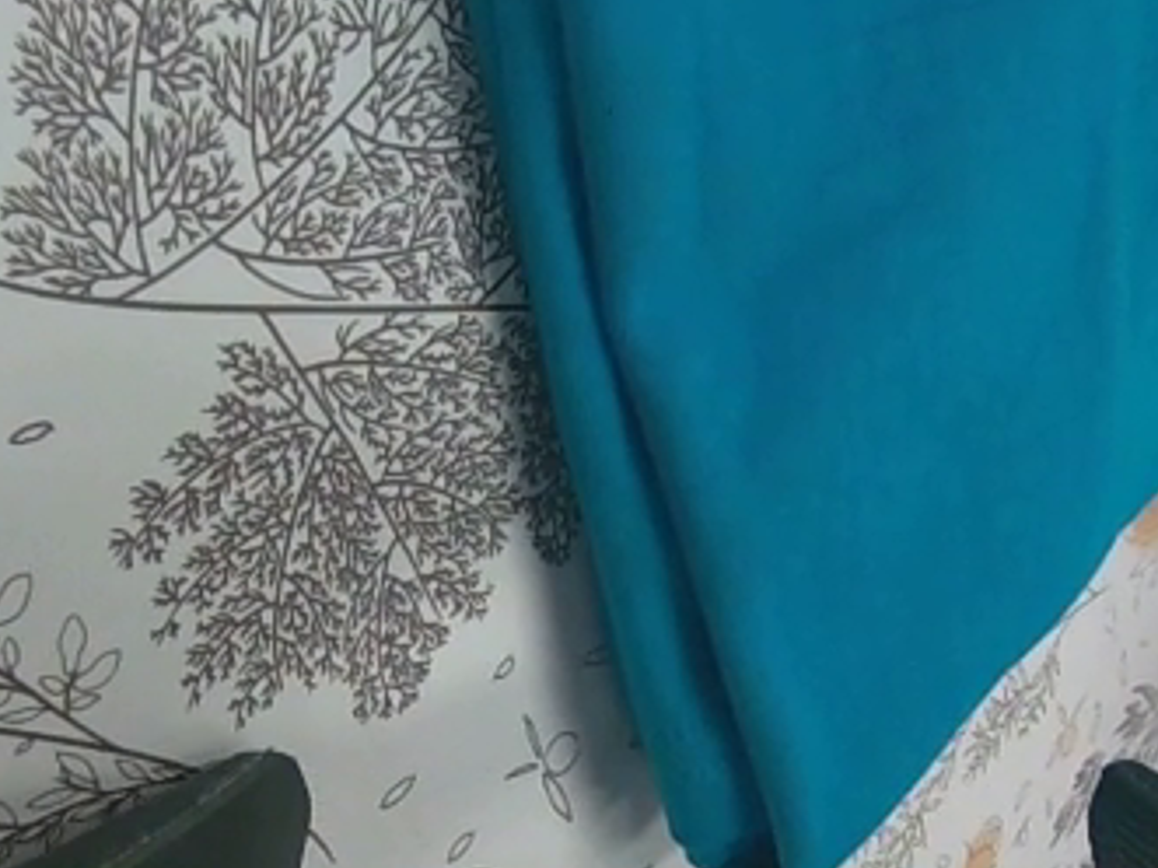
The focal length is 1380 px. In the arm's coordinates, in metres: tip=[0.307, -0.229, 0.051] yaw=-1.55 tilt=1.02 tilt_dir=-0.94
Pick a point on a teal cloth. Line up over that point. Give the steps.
Teal cloth: at (900, 78)
Going straight down, the gripper lands at: (443, 697)
Gap right in the picture ≈ 0.063 m
Gap up in the picture ≈ 0.072 m
Picture right, in the arm's axes = (cos(yaw), sin(yaw)) = (cos(-1.55), sin(-1.55)) = (0.021, -1.000)
Picture up, in the arm's axes = (-sin(yaw), cos(yaw)) = (1.000, 0.021)
Move = gap right × picture right + gap up × picture up = 0.063 × (0.021, -1.000) + 0.072 × (1.000, 0.021) = (0.073, -0.061) m
Target = tip + move = (0.307, -0.229) + (0.073, -0.061) = (0.380, -0.290) m
Length of the move = √(0.073² + (-0.061)²) = 0.095 m
Lined up before the move (within 0.02 m)? 0.095 ≥ 0.02, so no
